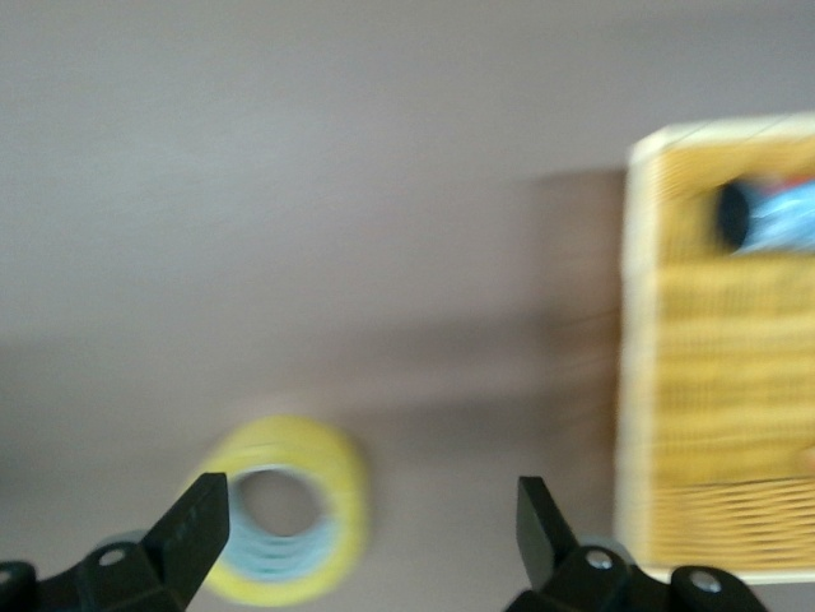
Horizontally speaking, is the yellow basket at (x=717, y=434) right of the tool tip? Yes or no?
yes

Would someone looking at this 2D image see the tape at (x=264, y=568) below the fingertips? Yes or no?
Yes.

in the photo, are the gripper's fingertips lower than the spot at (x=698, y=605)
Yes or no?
No.

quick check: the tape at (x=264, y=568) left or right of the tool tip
Left, that's it.

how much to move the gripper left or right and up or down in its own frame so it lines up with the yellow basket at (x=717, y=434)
Shift 9.5 in right and 2.2 in down.

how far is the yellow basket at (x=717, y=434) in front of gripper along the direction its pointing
Approximately 7.6 in.

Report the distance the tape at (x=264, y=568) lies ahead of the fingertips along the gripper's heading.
About 5.6 in, forward only.

